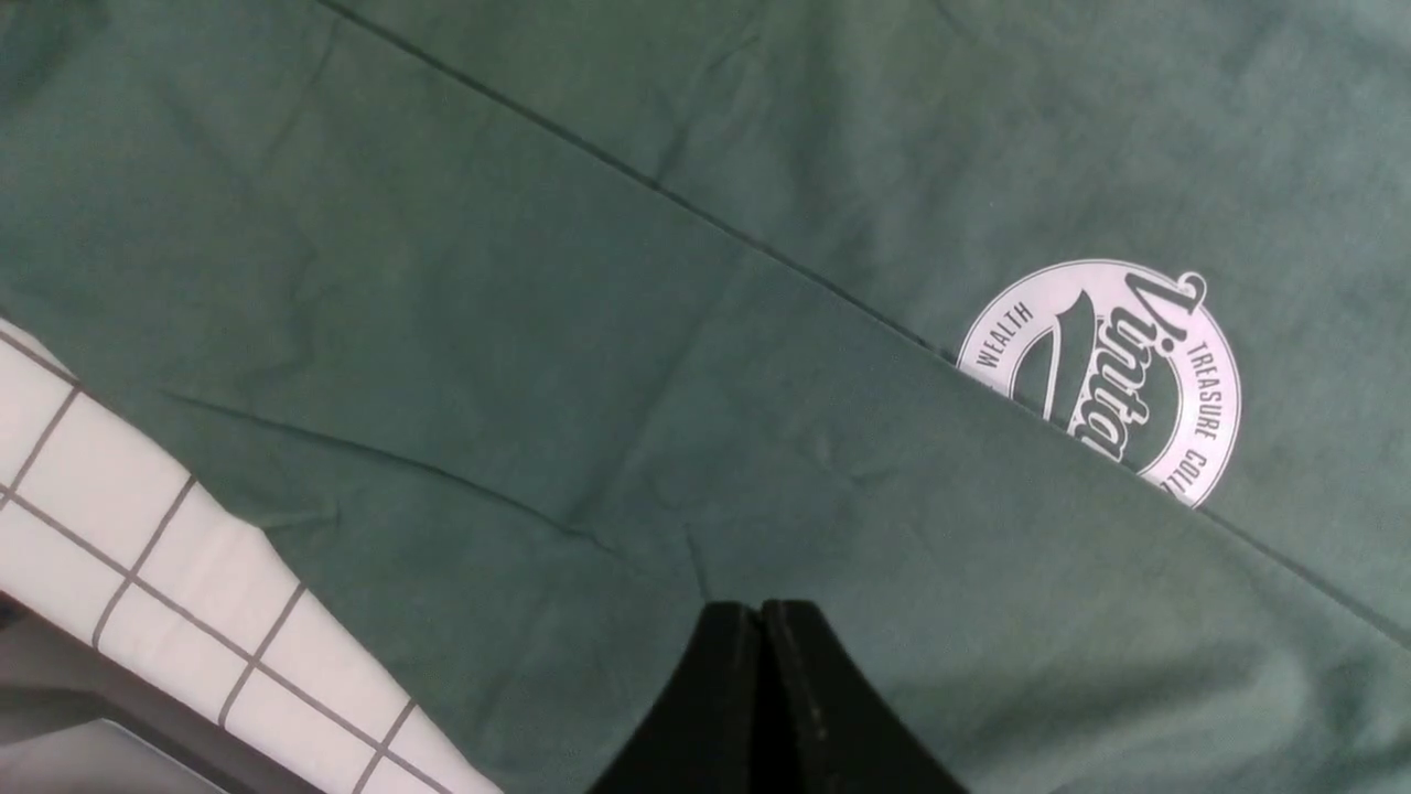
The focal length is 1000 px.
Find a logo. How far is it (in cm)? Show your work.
Position in the image: (1095, 343)
Opposite edges: (1013, 285), (1239, 416)
Size in pixels = √((1239 - 1013)² + (416 - 285)²) = 261 px
Actual size ≈ 7.5 cm
Distance = focal length · actual size / size in pixels = 1000 · 7.5 / 261 = 28.7 cm
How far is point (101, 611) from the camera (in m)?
0.314
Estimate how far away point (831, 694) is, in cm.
9.1
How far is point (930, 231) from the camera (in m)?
0.299
